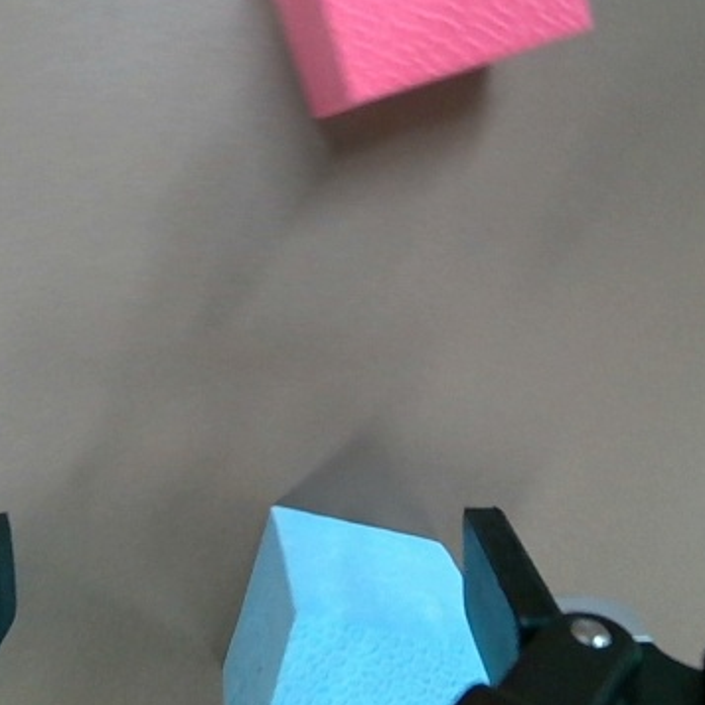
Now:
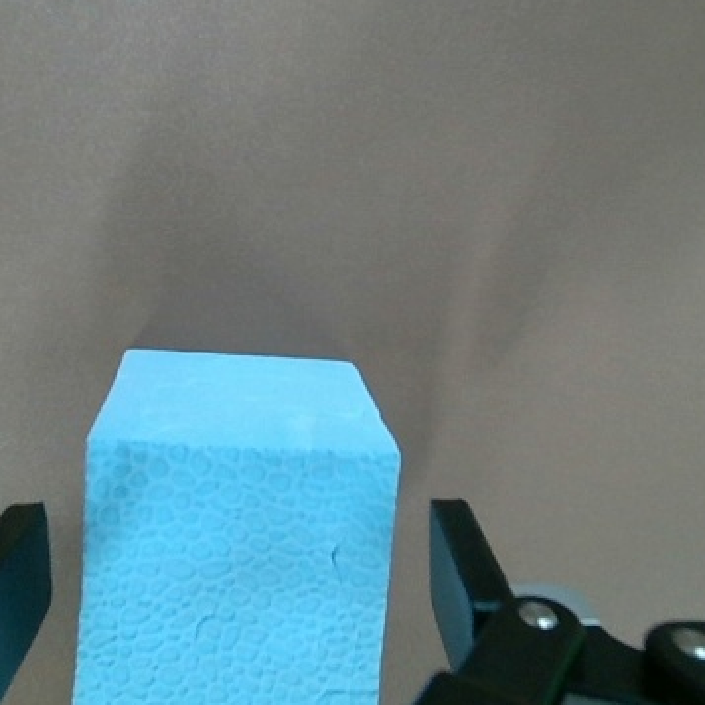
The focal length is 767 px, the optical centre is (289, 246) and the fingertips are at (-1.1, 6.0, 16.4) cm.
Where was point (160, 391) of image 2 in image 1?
[320, 563]
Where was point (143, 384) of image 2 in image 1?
[304, 552]
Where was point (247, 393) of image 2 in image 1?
[381, 573]
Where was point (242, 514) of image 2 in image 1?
[391, 685]
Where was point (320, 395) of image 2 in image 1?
[433, 582]
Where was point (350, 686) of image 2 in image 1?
out of view
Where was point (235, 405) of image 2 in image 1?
[378, 587]
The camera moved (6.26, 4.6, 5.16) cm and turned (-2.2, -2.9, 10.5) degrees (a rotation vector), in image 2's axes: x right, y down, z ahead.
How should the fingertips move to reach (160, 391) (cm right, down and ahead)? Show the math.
Match in image 1: (320, 563)
Lens distortion: small
Without the rotation = (320, 563) rotated by (2.2, 2.9, -10.5) degrees = (412, 516)
Parallax in x = 412 − 160 = 252 px
Pixels from centre = 412 − 289 = 123 px
Depth = (focal length × move right − pixels from centre × move ahead) ÷ parallax = (767 × 6.26 − 123 × 5.16) ÷ 252 = (4801.42 − 634.68) ÷ 252 = 4166.74 ÷ 252 = 16.5 cm
Right of the camera = (x − centre x) × depth ÷ focal length = (160 − 289) × 16.5 ÷ 767 = -2.8 cm
Down from the camera = (y − centre y) × depth ÷ focal length = (391 − 246) × 16.5 ÷ 767 = 3.1 cm
Offset = (right, down, depth) − fingertips = (-2.8, 3.1, 16.5) − (-1.1, 6.0, 16.4) = (-1.7, -2.9, 0.1) cm
Between the fingers? no
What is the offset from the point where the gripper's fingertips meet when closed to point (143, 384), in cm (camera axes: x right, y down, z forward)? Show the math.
Match in image 1: (304, 552)
Lens distortion: small
Without the rotation = (304, 552) rotated by (2.2, 2.9, -10.5) degrees = (395, 508)
Parallax in x = 395 − 143 = 252 px
Pixels from centre = 395 − 289 = 106 px
Depth = (focal length × move right − pixels from centre × move ahead) ÷ parallax = (767 × 6.26 − 106 × 5.16) ÷ 252 = (4801.42 − 546.96) ÷ 252 = 4254.46 ÷ 252 = 16.9 cm
Right of the camera = (x − centre x) × depth ÷ focal length = (143 − 289) × 16.9 ÷ 767 = -3.2 cm
Down from the camera = (y − centre y) × depth ÷ focal length = (384 − 246) × 16.9 ÷ 767 = 3.0 cm
Offset = (right, down, depth) − fingertips = (-3.2, 3.0, 16.9) − (-1.1, 6.0, 16.4) = (-2.1, -3.0, 0.5) cm
Between the fingers? no
